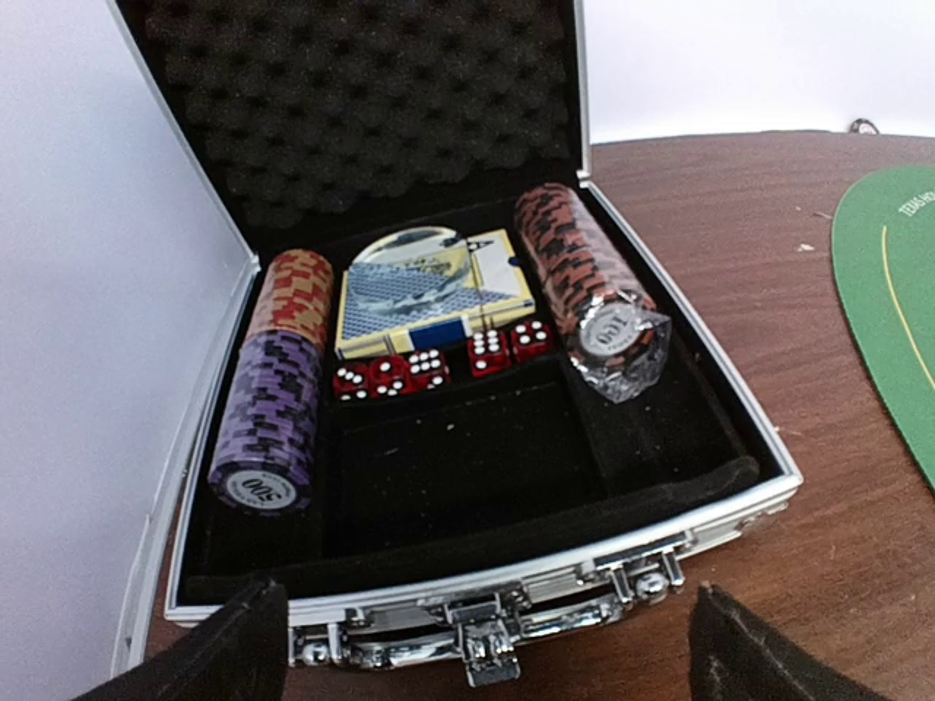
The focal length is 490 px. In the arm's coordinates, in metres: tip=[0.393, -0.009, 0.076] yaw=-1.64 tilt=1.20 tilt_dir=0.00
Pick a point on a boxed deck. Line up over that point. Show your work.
Boxed deck: at (430, 300)
Where the gripper would land: (506, 648)
Gap right in the picture: about -0.032 m
Gap up in the picture: about 0.151 m
Picture right, in the arm's axes = (cos(yaw), sin(yaw)) = (cos(-1.64), sin(-1.64)) = (-0.069, -0.998)
Picture up, in the arm's axes = (-sin(yaw), cos(yaw)) = (0.998, -0.069)
Move = gap right * picture right + gap up * picture up = -0.032 * (-0.069, -0.998) + 0.151 * (0.998, -0.069) = (0.153, 0.022) m
Goal = tip + move = (0.393, -0.009) + (0.153, 0.022) = (0.546, 0.013) m
Length of the move = sqrt(0.153^2 + 0.022^2) = 0.155 m
Already lined up (within 0.02 m)? 0.155 >= 0.02, so no
